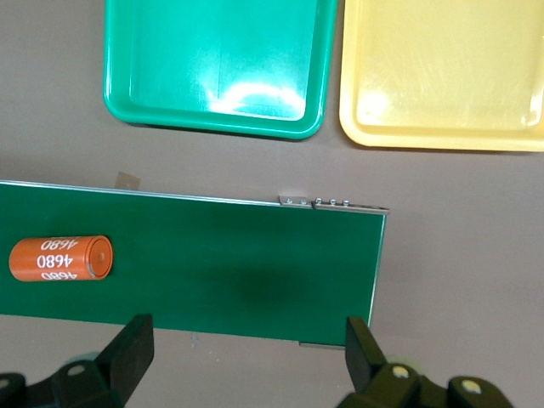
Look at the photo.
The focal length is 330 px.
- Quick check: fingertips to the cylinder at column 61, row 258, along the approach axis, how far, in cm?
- 15.7 centimetres
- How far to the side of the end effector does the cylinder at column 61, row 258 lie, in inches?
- left: 7.7 inches
